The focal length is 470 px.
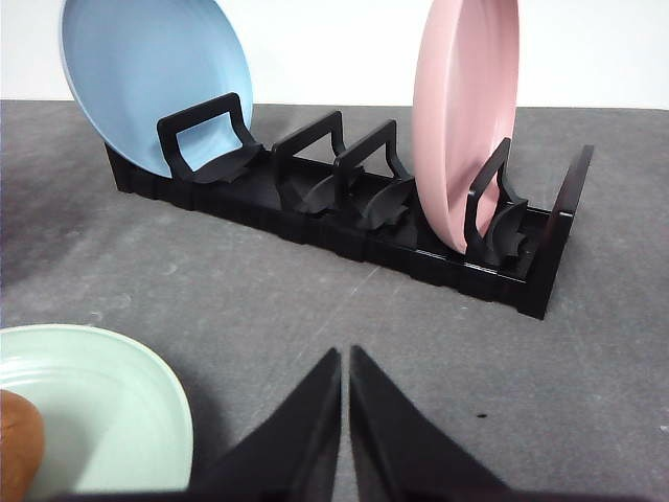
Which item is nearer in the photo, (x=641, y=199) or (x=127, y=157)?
(x=127, y=157)

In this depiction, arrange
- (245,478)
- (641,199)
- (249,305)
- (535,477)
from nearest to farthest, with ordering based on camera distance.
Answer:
(245,478)
(535,477)
(249,305)
(641,199)

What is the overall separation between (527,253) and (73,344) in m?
0.31

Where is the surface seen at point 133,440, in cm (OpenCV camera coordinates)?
(-10.3, 9.3, 23.2)

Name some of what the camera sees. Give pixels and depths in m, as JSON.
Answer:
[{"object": "pink plate", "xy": [465, 116], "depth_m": 0.371}, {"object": "black rack", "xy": [345, 209], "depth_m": 0.359}, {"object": "blue plate", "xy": [147, 78], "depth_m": 0.442}]

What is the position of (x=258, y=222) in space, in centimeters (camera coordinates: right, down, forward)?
(-7.2, -2.3, 40.1)

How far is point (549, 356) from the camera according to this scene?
285 mm

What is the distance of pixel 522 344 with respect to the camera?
29.3 centimetres

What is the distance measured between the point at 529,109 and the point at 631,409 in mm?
530

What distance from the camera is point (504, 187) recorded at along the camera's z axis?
0.39m

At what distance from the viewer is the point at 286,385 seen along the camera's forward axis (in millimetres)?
267

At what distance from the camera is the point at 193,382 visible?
0.880 ft

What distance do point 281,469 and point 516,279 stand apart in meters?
0.27

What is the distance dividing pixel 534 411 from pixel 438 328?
7.5cm

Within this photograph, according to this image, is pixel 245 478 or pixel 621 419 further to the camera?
pixel 621 419

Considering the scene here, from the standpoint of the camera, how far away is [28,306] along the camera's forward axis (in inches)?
12.69

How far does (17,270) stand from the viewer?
1.171 ft

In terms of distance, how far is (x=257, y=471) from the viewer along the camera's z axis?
71mm
